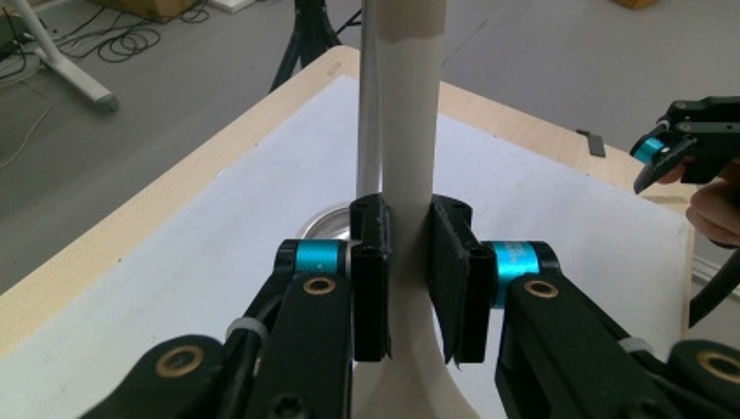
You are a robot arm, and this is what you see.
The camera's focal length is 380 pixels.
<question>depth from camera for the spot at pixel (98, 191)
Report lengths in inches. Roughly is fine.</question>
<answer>48 in.</answer>
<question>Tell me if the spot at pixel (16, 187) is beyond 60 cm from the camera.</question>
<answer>Yep.</answer>
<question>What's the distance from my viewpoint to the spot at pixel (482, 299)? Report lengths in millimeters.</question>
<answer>76 mm.</answer>
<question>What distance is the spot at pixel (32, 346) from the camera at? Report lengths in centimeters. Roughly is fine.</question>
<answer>32 cm.</answer>
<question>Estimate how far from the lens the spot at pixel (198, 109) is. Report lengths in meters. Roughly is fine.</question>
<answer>1.48 m.</answer>
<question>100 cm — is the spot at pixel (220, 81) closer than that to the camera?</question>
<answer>Nope.</answer>
